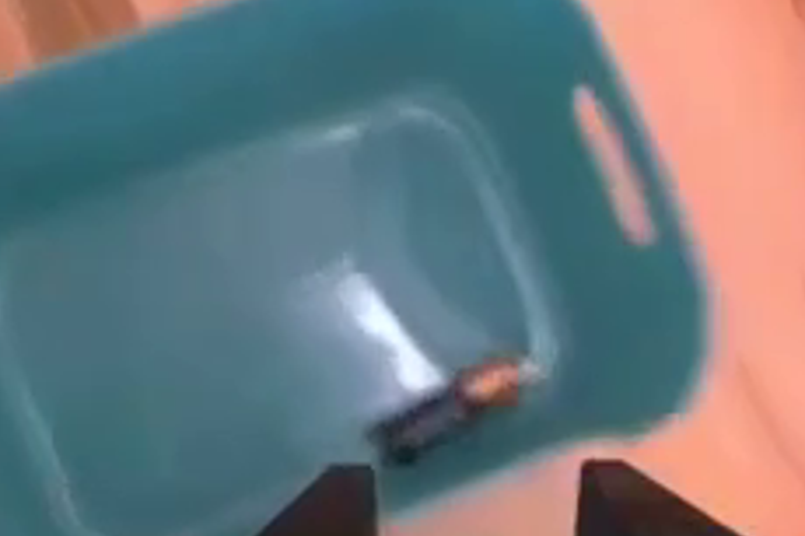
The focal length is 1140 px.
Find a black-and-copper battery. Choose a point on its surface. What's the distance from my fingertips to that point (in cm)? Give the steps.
Where the fingertips would meet: pixel (465, 518), depth ≈ 10.9 cm
Black-and-copper battery: pixel (488, 387), depth ≈ 35.3 cm
Forward = object depth - fingertip depth = 35.3 - 10.9 = 24.4 cm
Right of the fingertips ≈ 3.1 cm
Down from the fingertips ≈ 0.1 cm
Straight-line distance = sqrt(forward^2 + right^2 + down^2) = sqrt(24.4^2 + 3.1^2 + 0.1^2) = 24.6 cm
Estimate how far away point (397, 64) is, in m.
0.357
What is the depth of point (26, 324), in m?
0.354
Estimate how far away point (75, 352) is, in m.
0.355
